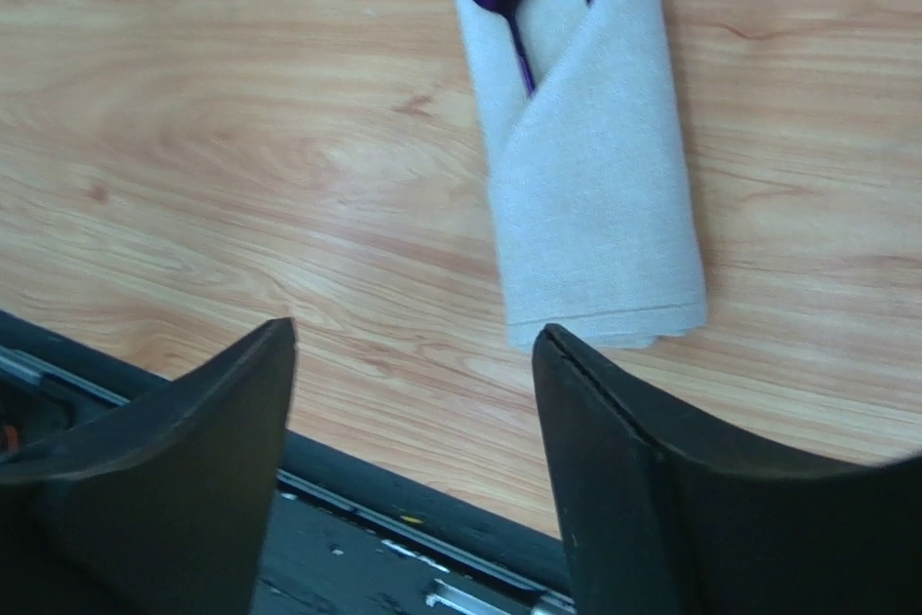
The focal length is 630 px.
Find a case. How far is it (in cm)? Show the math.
Location: (598, 205)
Opposite edges: (483, 138), (678, 110)
Size in the image = √((678 − 483)² + (138 − 110)²) = 197 px
Physical size ≈ 8.7 cm
Distance from the camera = focal length × physical size ÷ size in the image = 630 × 8.7 ÷ 197 = 27.8 cm
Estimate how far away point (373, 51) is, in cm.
34.9
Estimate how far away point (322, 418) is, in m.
0.38
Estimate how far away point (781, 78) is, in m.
0.26
